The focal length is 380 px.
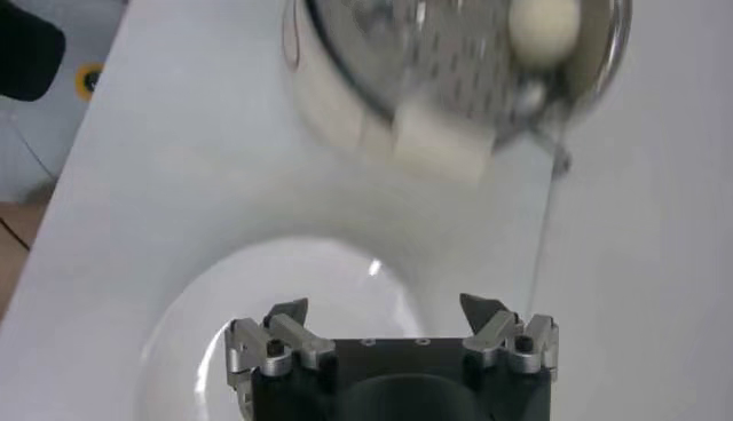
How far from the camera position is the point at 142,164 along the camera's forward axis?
37.8 centimetres

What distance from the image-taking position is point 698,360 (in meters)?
0.366

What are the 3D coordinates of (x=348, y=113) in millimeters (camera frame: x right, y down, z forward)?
(-19, -97, 354)

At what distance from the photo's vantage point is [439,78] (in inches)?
13.51

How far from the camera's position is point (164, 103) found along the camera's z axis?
0.389 metres

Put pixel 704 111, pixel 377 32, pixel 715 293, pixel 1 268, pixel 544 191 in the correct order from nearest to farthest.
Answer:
pixel 377 32 → pixel 715 293 → pixel 704 111 → pixel 544 191 → pixel 1 268

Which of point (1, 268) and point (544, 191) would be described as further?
point (1, 268)

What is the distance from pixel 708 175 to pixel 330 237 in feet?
1.384

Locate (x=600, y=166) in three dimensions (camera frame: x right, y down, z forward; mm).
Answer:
(321, -71, 519)

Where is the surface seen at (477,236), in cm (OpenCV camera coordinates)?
(14.7, 2.6, 51.7)

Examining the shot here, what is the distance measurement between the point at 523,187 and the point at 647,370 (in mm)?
268

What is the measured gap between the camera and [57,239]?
348 mm

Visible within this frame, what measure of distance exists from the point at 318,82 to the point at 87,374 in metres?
0.349

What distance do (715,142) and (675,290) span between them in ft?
0.559

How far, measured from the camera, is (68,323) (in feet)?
1.137

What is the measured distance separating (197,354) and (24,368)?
0.142m

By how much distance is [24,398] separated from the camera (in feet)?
1.090

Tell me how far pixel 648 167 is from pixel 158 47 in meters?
0.583

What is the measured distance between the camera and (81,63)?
2.559 feet

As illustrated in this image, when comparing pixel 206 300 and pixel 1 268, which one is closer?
pixel 206 300

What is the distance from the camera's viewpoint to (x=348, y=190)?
45.5 centimetres

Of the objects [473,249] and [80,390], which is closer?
[80,390]

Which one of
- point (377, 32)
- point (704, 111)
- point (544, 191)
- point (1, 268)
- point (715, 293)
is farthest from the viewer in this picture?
point (1, 268)
